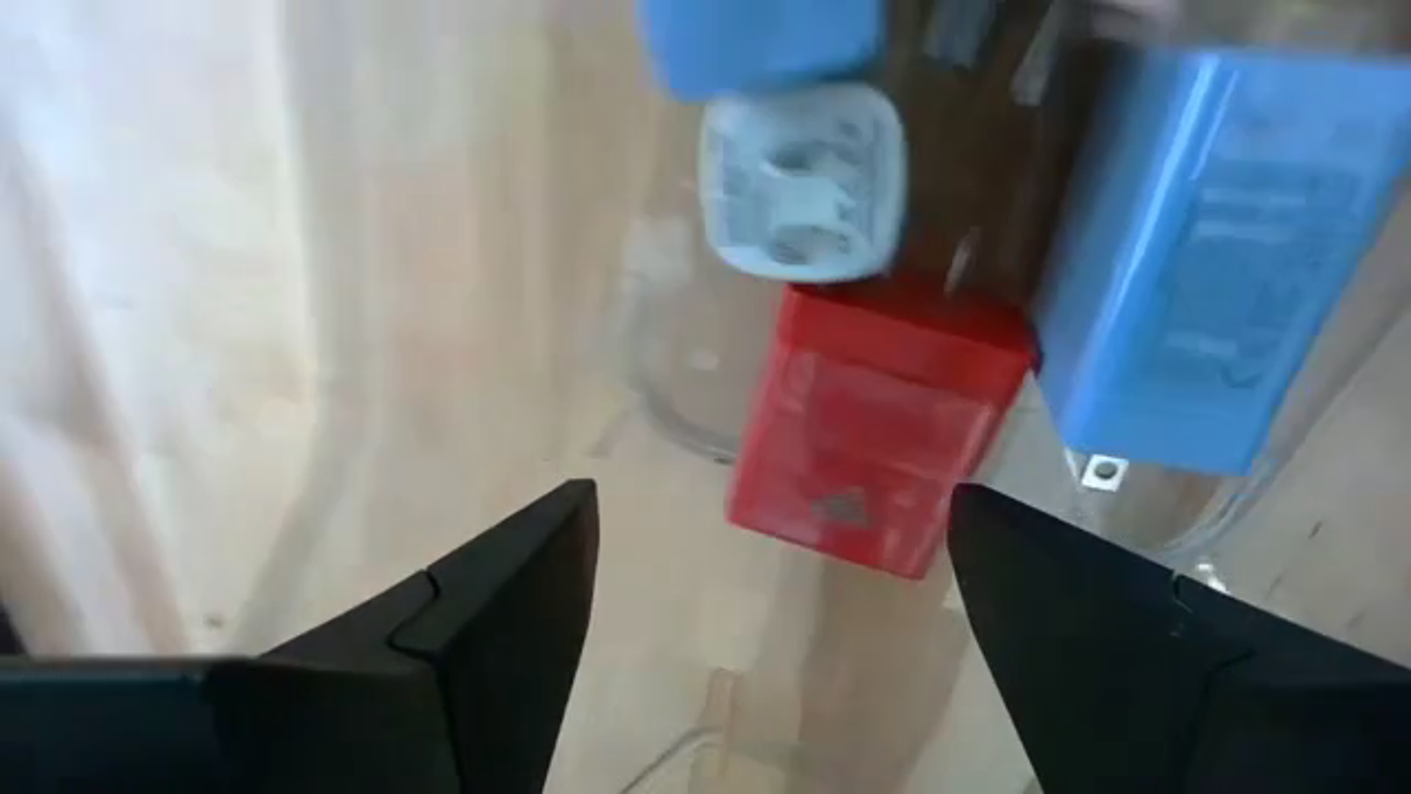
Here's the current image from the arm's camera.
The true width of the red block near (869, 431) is 1.8 inches.
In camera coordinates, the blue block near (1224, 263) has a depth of 3.7 inches.
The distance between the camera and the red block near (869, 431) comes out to 5.5 inches.
